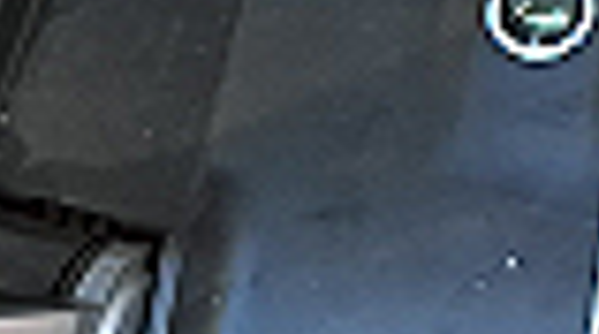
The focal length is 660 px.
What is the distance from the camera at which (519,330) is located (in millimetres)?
397

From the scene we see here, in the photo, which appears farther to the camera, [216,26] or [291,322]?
[216,26]

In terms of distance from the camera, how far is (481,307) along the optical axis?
0.400 m

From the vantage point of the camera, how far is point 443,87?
42.4cm

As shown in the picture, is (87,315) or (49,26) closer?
(87,315)

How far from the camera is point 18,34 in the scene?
0.494 metres

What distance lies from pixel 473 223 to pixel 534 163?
0.159 ft

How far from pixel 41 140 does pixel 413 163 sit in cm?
26.6

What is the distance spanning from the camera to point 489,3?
16.82 inches

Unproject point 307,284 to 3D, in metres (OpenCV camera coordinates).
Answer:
(0.003, 0.071, 0.412)

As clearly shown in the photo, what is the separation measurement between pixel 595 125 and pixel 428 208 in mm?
102

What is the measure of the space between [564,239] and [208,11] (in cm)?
27.9

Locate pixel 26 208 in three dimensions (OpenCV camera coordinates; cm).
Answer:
(-19.9, 3.1, 45.9)

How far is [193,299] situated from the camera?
16.37 inches

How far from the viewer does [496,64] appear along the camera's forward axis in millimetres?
423

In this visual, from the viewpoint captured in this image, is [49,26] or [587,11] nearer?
[587,11]

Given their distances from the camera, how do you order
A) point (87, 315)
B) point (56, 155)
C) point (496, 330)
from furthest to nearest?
point (56, 155)
point (496, 330)
point (87, 315)

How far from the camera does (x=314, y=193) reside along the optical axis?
42.1 cm

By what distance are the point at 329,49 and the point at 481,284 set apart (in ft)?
0.551

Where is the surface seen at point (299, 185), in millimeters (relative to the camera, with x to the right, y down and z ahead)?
(-1, 12, 423)

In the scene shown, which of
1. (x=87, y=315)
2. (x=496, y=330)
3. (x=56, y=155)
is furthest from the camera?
(x=56, y=155)

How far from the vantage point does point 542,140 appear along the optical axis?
413 mm

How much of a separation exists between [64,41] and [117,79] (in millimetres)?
60
